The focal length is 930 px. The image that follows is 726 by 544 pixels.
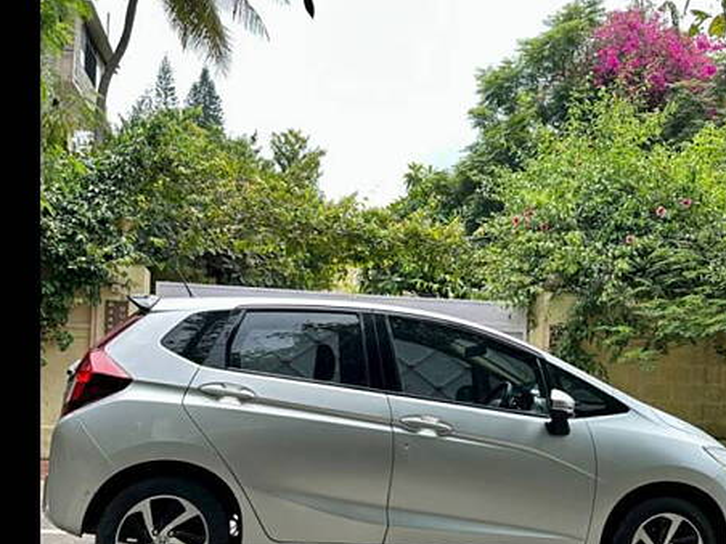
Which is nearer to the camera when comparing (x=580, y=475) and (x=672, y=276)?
(x=580, y=475)

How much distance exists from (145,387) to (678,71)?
10.4 m

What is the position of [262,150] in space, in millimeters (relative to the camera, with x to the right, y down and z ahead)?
(-1797, -2188, 16664)

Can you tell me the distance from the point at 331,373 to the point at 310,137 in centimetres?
962

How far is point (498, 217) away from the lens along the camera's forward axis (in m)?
7.95

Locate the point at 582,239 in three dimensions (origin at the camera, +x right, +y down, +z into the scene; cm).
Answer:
(172, -25, 720)

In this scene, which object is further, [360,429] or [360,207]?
[360,207]

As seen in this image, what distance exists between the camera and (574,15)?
14632 millimetres

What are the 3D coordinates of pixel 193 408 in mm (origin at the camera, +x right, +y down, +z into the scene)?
(-692, 557, 3870)

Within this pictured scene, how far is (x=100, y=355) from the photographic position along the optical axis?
13.2 ft

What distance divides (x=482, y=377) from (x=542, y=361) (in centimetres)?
29

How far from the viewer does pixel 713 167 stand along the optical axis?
7.39 metres

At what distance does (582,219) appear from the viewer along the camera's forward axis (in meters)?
7.33

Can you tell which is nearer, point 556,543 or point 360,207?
point 556,543

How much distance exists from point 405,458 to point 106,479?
1.20 meters

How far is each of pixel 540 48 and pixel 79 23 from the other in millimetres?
6895

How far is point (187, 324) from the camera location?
411 cm

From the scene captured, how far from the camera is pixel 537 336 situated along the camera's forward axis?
24.8ft

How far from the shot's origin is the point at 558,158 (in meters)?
7.83

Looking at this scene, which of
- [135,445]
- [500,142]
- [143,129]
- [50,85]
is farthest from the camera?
[500,142]

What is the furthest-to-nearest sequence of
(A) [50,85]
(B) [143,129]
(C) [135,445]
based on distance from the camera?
(B) [143,129]
(A) [50,85]
(C) [135,445]

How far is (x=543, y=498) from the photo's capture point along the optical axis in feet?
13.0

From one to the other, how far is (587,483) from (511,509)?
0.35m
